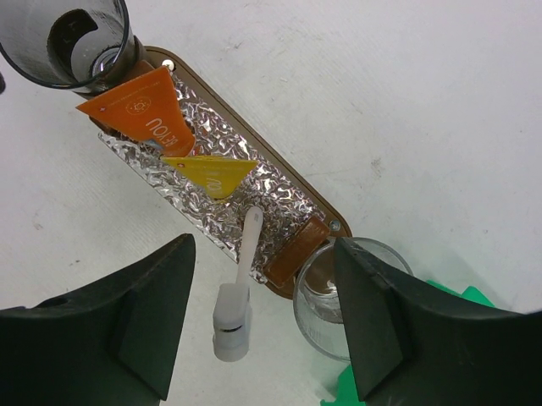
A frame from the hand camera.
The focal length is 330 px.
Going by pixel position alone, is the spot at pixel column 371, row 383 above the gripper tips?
no
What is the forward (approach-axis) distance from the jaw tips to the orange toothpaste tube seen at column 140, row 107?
7.3 centimeters
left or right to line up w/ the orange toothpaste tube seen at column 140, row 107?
left
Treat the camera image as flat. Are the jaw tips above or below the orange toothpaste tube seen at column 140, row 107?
below
